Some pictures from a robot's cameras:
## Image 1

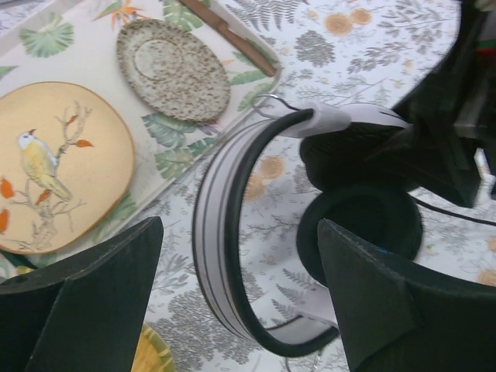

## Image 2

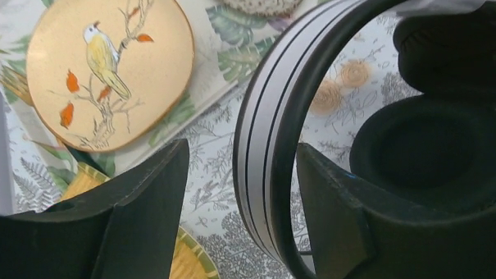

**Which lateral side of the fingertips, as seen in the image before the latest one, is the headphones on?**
Right.

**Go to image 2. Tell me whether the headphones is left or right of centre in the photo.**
Right.

